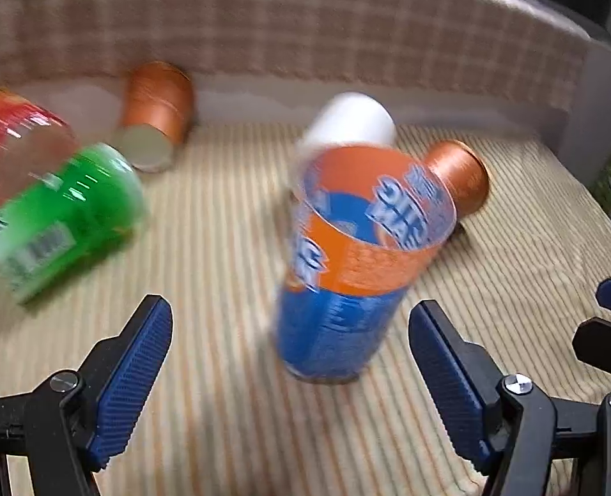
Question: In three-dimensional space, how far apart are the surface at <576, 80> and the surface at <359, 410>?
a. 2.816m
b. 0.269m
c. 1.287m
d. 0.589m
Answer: d

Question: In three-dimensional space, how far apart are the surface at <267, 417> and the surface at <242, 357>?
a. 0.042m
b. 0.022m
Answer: a

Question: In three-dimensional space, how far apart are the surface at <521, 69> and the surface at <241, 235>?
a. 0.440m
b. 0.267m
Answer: a

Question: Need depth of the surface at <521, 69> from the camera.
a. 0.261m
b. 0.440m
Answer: b

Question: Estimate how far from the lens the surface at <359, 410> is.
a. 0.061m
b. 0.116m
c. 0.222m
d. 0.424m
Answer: c

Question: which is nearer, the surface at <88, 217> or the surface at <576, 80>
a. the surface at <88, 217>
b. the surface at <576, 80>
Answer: a

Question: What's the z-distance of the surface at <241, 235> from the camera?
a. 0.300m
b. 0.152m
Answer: a

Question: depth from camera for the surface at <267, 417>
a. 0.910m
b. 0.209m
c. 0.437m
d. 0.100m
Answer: b

